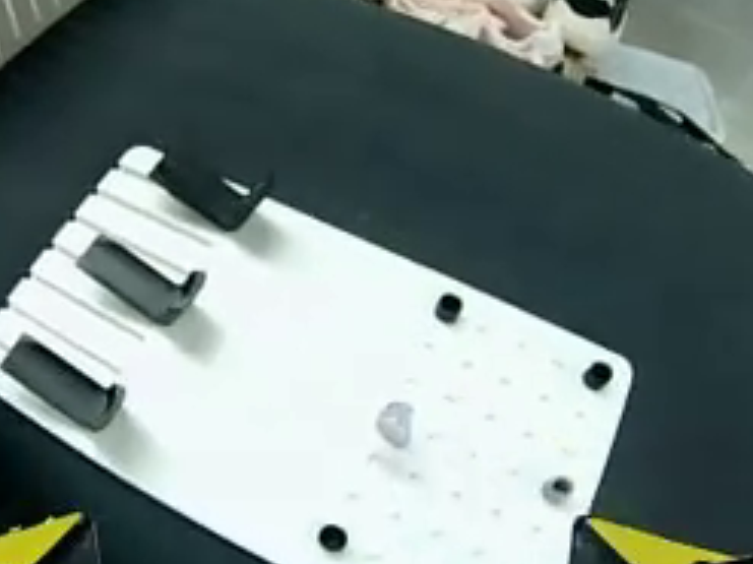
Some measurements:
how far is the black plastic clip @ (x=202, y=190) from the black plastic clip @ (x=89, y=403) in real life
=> Close to 12.0 centimeters.
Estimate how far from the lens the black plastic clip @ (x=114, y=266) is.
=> Approximately 28.6 centimeters.
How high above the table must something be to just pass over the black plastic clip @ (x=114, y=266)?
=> Its top is 4.0 centimeters up.
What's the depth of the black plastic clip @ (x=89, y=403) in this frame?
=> About 25.9 centimeters.
